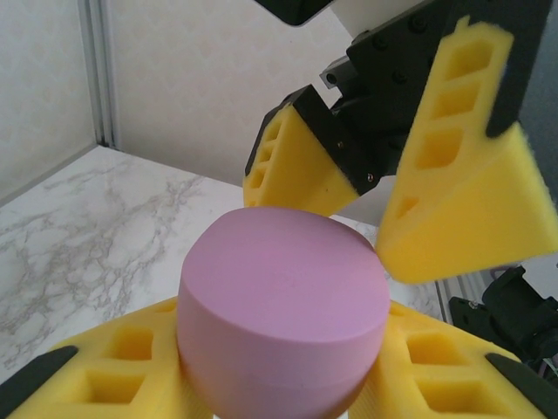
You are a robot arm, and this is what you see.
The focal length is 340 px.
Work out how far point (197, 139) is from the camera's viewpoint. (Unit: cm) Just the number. 74
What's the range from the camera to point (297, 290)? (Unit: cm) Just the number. 6
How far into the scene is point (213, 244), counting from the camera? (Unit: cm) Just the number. 7
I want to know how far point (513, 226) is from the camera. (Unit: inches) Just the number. 3
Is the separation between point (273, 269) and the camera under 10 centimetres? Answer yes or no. Yes.
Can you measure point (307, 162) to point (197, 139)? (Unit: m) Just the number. 0.63
